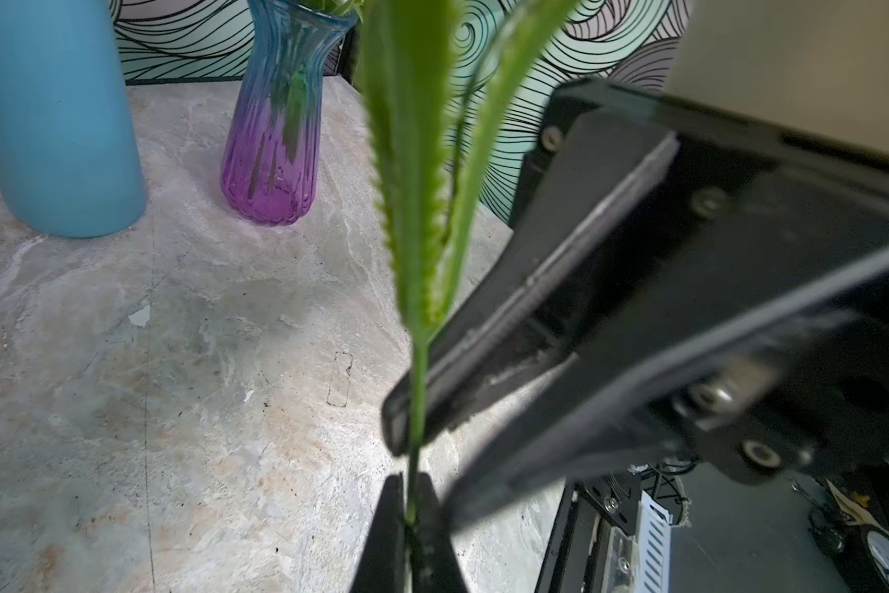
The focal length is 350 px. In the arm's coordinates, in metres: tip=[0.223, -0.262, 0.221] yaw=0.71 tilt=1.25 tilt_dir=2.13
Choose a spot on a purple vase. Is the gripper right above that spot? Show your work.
Purple vase: at (273, 143)
Spot straight below the gripper: (407, 485)
Gap right in the picture ≈ -0.100 m
Gap up in the picture ≈ 0.315 m
Picture right, in the arm's axes = (cos(yaw), sin(yaw)) = (cos(0.71), sin(0.71)) = (0.758, 0.652)
Picture up, in the arm's axes = (-sin(yaw), cos(yaw)) = (-0.652, 0.758)
Move = gap right × picture right + gap up × picture up = -0.100 × (0.758, 0.652) + 0.315 × (-0.652, 0.758) = (-0.281, 0.174) m
Target = tip + move = (0.223, -0.262) + (-0.281, 0.174) = (-0.058, -0.088) m
Distance to move = √((-0.281)² + 0.174²) = 0.331 m
Lined up (within 0.02 m)? 0.331 ≥ 0.02, so no
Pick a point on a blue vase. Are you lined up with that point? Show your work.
Blue vase: at (25, 16)
Spot straight below the gripper: (407, 485)
Gap right in the picture ≈ -0.228 m
Gap up in the picture ≈ 0.224 m
Picture right, in the arm's axes = (cos(yaw), sin(yaw)) = (cos(0.71), sin(0.71)) = (0.758, 0.652)
Picture up, in the arm's axes = (-sin(yaw), cos(yaw)) = (-0.652, 0.758)
Move = gap right × picture right + gap up × picture up = -0.228 × (0.758, 0.652) + 0.224 × (-0.652, 0.758) = (-0.319, 0.021) m
Target = tip + move = (0.223, -0.262) + (-0.319, 0.021) = (-0.096, -0.241) m
Distance to move = √((-0.319)² + 0.021²) = 0.320 m
Lined up (within 0.02 m)? 0.320 ≥ 0.02, so no
